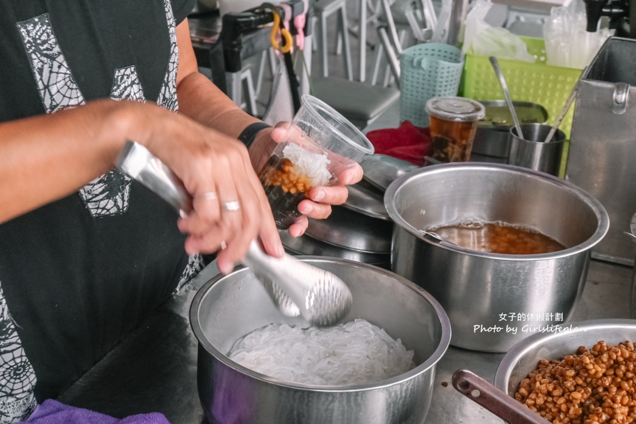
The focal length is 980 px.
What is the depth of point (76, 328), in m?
1.066
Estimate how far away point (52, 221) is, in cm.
101.4
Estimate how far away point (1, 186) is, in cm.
78.3
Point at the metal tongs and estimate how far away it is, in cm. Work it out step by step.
Location: (268, 269)
Edges: (120, 153), (342, 316)
Size in pixels = √((342 - 120)² + (316 - 153)²) = 275 px
Physical size ≈ 25.6 cm
Distance = focal length · physical size / size in pixels = 980 · 25.6 / 275 = 91.2 cm
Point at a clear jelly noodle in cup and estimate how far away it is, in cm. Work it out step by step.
Location: (309, 157)
Edges: (272, 210), (342, 115)
Size in pixels = √((342 - 272)² + (210 - 115)²) = 118 px
Physical size ≈ 12.0 cm
Distance = focal length · physical size / size in pixels = 980 · 12.0 / 118 = 99.7 cm
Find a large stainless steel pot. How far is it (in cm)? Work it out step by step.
Location: (494, 277)
Edges: (386, 204), (584, 281)
Size in pixels = √((584 - 386)² + (281 - 204)²) = 212 px
Physical size ≈ 23.2 cm
Distance = focal length · physical size / size in pixels = 980 · 23.2 / 212 = 107.2 cm
